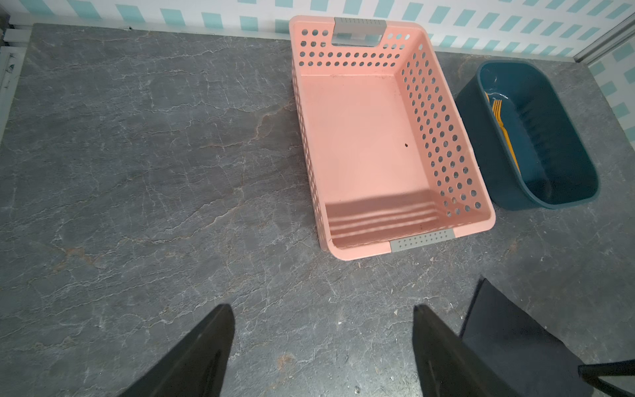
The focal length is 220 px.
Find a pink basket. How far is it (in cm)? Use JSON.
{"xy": [400, 195], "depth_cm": 33.9}
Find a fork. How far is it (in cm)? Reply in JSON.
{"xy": [499, 104], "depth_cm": 43.4}
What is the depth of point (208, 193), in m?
0.29
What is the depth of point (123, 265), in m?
0.25
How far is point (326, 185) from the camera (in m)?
0.32
